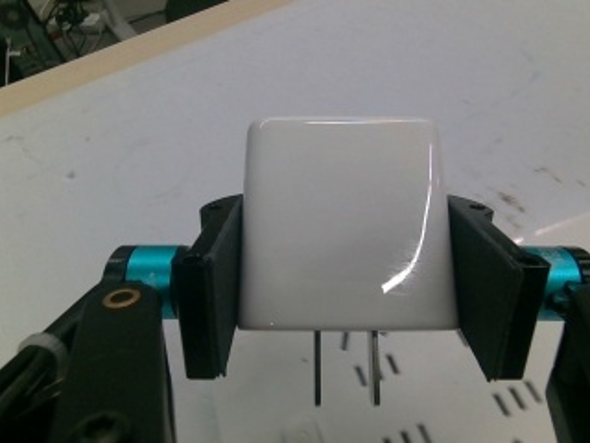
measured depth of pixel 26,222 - 24.3 centimetres
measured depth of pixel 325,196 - 8.0 centimetres
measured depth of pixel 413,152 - 8.3 centimetres
